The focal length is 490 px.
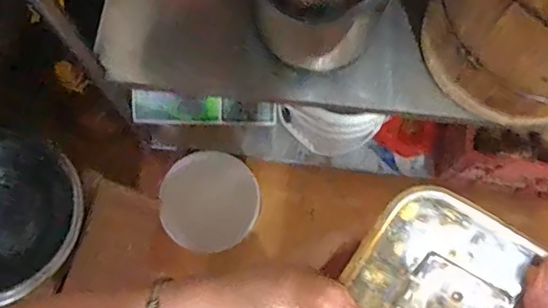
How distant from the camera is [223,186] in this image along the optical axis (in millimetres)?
1255

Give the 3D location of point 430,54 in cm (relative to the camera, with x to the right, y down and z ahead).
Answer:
(29.3, -18.5, 92.1)

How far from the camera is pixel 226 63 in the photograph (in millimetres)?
1063

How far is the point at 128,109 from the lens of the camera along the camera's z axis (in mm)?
1115

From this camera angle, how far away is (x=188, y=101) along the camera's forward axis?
113.0 centimetres

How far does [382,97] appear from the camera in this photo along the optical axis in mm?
1001

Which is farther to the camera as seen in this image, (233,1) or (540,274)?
(233,1)

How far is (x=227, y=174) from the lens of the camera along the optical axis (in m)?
1.25

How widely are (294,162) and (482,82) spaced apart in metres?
0.63

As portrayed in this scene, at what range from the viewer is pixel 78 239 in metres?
0.97

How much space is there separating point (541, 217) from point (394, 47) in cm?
79.8

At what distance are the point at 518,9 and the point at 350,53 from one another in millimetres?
323

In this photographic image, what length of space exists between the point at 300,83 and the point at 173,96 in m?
0.29

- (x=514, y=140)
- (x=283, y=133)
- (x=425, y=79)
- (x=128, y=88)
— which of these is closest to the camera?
(x=425, y=79)

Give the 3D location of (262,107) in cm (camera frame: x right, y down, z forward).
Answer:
(-2.5, -10.4, 110.2)

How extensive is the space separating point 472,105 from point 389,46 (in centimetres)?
20.2

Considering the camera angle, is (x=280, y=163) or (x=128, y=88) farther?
(x=280, y=163)

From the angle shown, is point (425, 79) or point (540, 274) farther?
point (425, 79)

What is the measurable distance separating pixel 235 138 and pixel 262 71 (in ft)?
1.22

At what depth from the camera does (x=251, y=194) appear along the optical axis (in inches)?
50.22

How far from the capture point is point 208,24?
105.4 centimetres

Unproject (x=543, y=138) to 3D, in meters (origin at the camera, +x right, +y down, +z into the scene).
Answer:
(0.625, -0.036, 1.146)

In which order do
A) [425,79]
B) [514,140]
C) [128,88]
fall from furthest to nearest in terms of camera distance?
1. [514,140]
2. [128,88]
3. [425,79]
